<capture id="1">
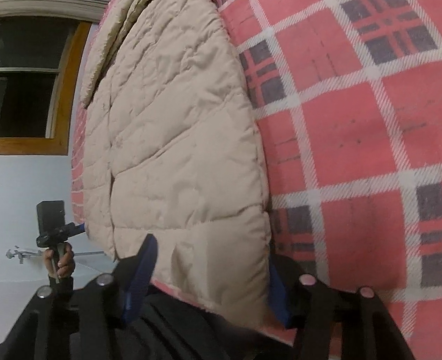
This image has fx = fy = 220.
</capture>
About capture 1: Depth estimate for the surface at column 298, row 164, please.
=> It's roughly 0.108m from the lens.
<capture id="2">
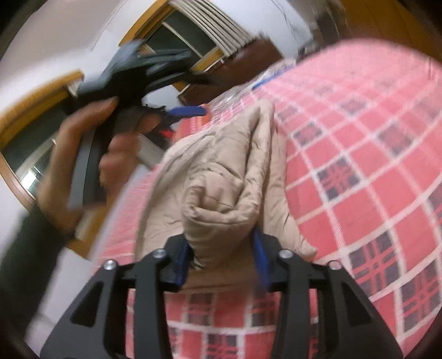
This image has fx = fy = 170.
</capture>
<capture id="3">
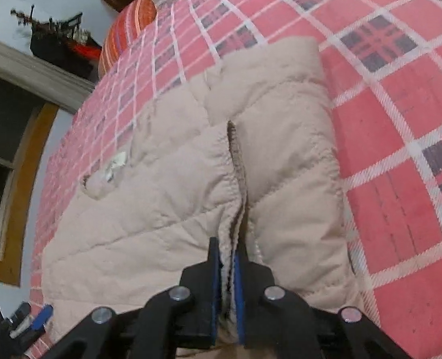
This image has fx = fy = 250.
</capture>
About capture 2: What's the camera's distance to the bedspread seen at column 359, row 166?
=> The bedspread seen at column 359, row 166 sits about 0.149m away.
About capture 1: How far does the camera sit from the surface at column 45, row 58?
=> I'd estimate 1.278m.
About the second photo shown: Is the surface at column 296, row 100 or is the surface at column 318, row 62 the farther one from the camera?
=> I'd go with the surface at column 318, row 62.
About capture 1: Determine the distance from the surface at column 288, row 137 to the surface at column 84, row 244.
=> I'd say 1.724m.
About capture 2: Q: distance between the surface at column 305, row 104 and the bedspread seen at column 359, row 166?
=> I'd say 0.227m.
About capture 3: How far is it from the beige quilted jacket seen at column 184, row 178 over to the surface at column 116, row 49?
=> Best guess: 1.337m.
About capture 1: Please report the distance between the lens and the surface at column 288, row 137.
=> The camera is 0.111m from the surface at column 288, row 137.
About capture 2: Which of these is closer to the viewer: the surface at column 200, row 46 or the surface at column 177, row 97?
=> The surface at column 200, row 46 is the nearer one.
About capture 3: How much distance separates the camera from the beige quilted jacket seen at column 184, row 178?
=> Looks like 0.154m.
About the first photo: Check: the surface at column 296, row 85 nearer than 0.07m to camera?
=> No.
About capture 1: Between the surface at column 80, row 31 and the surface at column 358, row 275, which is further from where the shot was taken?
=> The surface at column 80, row 31 is deeper.
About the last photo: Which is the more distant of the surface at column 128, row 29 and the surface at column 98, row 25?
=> It would be the surface at column 98, row 25.
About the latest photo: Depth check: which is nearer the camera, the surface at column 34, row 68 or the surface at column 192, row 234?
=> The surface at column 192, row 234 is nearer.
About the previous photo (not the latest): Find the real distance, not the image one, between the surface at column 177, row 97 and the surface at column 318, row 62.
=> Roughly 2.781m.
